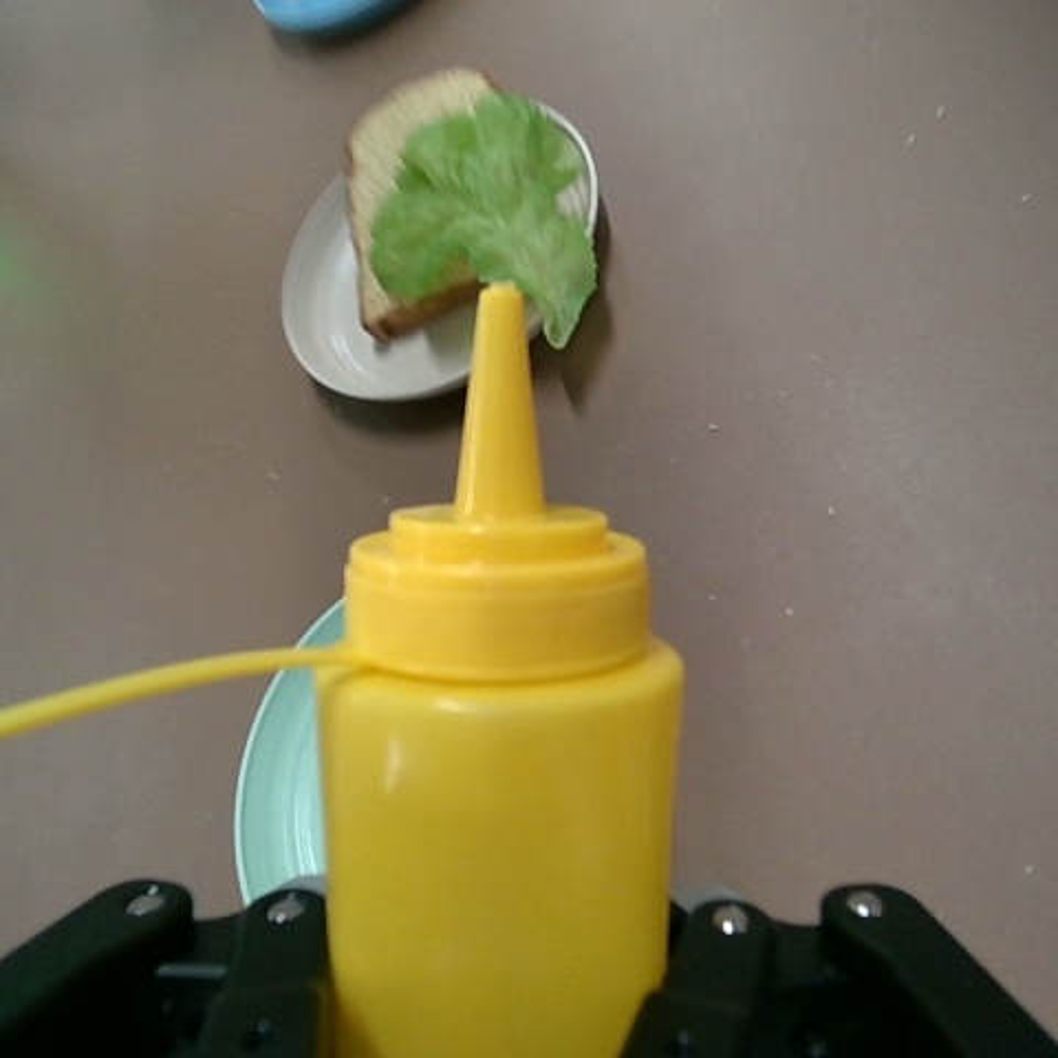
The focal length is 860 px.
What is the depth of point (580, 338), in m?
0.441
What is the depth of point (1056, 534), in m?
0.318
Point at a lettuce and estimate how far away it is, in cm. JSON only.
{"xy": [468, 210], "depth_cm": 44.6}
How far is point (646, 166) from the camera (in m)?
0.467
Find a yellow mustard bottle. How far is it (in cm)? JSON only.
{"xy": [499, 743], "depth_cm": 9.2}
